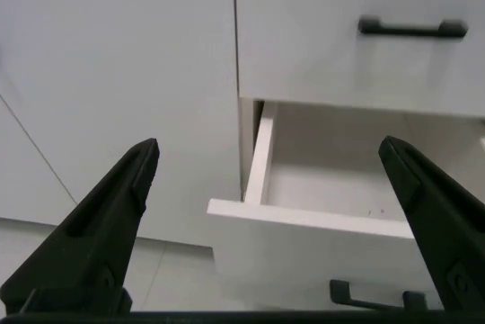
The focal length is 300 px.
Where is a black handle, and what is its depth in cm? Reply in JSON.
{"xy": [452, 28], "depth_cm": 29.7}
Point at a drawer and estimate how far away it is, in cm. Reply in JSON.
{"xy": [308, 59], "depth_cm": 35.3}
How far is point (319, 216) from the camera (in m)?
0.28
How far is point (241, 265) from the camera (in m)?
0.34
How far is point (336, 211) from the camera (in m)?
0.49
